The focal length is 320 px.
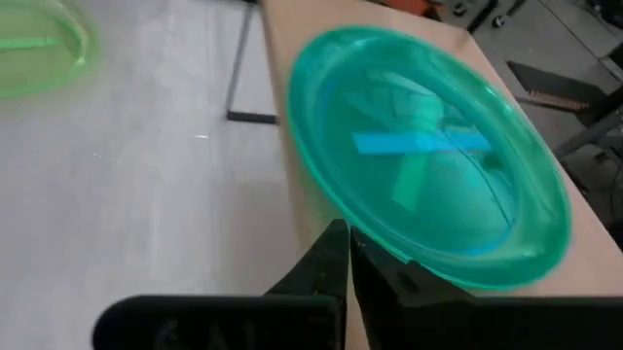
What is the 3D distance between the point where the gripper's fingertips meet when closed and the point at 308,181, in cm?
3.1

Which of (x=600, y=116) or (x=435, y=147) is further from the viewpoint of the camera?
(x=600, y=116)

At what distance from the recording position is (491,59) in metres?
2.507

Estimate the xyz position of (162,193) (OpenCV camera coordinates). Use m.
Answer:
(-0.122, 0.015, 0.256)

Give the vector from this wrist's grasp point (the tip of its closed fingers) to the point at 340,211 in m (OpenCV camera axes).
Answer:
(0.001, -0.004, 0.018)

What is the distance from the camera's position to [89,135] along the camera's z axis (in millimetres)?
259

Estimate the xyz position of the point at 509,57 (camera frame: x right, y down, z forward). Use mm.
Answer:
(1679, -1007, 2662)

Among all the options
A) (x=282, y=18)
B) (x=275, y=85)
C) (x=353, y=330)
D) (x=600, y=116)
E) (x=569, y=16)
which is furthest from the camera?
(x=569, y=16)

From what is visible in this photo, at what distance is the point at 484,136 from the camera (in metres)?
0.182

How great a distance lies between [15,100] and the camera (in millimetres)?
252

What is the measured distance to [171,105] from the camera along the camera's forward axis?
303 mm

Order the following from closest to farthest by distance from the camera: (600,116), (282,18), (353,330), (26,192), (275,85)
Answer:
1. (353,330)
2. (275,85)
3. (282,18)
4. (26,192)
5. (600,116)

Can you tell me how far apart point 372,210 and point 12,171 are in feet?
0.849

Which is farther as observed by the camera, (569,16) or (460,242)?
(569,16)

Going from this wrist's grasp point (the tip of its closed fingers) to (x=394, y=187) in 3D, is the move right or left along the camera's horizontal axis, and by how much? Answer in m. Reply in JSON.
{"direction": "right", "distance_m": 0.027}

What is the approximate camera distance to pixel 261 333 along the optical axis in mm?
37

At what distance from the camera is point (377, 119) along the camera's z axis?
16.3cm

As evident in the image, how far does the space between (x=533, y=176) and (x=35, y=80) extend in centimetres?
37.9

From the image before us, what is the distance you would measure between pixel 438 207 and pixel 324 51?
9.6 cm

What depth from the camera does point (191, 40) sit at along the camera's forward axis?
35.7cm

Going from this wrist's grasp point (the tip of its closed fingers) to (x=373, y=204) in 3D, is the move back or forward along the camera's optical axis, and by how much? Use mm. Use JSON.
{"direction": "forward", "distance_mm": 27}

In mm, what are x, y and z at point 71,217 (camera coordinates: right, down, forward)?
(-172, 29, 223)

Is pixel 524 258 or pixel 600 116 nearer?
pixel 524 258

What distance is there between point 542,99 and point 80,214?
3063 millimetres

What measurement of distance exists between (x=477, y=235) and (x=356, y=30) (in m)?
0.124

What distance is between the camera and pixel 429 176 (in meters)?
0.155

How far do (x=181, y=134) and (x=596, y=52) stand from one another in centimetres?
456.9
